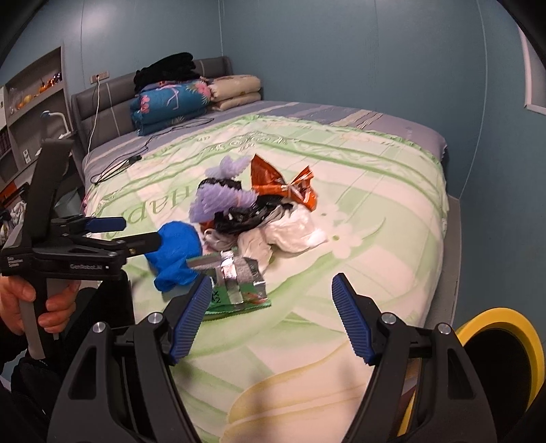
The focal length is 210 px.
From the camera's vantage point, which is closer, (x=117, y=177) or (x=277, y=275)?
(x=277, y=275)

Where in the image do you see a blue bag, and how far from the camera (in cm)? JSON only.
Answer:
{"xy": [177, 251], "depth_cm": 23.6}

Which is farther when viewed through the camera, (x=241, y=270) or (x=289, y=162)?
(x=289, y=162)

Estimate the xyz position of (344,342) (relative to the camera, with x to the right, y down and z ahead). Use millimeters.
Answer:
(69, 118, 171)

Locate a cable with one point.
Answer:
(136, 153)

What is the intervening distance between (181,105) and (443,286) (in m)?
1.988

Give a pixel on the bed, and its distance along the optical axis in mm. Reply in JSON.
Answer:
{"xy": [392, 191], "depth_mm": 353}

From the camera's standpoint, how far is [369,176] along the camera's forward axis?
0.408m

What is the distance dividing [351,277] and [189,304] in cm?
19.1

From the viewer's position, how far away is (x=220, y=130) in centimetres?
85.2

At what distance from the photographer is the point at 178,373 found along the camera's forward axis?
0.155m

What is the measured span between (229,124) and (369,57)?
1235mm

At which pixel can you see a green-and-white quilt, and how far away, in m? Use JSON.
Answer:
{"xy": [375, 217], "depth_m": 0.301}

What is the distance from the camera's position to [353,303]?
88 millimetres

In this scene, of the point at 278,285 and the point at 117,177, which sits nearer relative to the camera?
the point at 278,285

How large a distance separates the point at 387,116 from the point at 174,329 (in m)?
1.677

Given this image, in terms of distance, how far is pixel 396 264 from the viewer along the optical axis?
232 mm

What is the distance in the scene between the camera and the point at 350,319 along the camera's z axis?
8.7 centimetres

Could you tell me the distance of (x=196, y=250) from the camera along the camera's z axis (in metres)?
0.247

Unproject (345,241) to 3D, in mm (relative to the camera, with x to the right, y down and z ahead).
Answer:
(98, 28, 270)

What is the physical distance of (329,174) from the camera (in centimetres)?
44.4
